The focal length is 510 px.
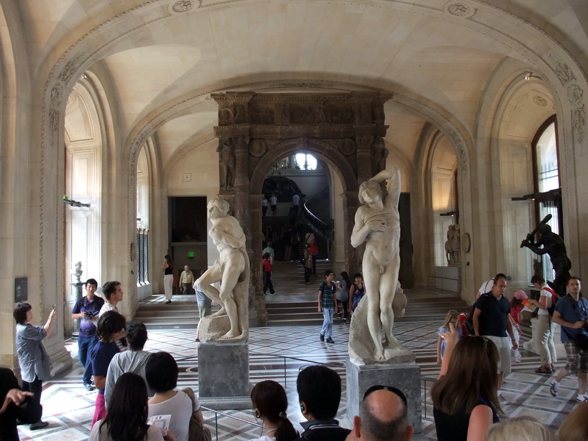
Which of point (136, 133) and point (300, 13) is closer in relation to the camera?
point (300, 13)

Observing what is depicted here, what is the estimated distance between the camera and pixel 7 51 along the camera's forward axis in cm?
700

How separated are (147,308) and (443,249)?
982 centimetres

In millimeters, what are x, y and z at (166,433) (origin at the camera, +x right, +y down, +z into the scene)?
(-570, 953, 2281)

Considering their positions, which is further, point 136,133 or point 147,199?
point 147,199

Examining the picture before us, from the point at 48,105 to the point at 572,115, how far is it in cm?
862

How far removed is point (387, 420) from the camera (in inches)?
68.5

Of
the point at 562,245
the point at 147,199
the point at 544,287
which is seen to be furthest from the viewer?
the point at 147,199

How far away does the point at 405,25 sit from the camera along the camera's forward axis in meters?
9.52

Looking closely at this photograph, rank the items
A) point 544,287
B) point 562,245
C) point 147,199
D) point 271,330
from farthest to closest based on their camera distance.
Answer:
point 147,199
point 271,330
point 562,245
point 544,287

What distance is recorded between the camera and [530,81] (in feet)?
35.4

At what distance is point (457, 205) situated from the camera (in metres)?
17.1

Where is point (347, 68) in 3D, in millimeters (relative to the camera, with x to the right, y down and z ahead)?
(1244, -3521, 11729)

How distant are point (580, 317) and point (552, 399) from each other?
1028mm

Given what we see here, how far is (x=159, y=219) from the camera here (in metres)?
16.9

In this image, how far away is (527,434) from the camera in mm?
1487

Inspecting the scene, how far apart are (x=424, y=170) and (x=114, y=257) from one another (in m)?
10.3

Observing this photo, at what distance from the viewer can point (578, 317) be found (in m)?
5.40

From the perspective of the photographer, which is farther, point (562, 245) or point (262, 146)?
point (262, 146)

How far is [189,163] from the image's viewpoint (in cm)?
1731

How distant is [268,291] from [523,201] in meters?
7.53

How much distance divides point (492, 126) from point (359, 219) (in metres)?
8.93

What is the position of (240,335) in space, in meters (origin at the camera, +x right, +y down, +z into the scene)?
(-0.64, 1.37, 6.08)
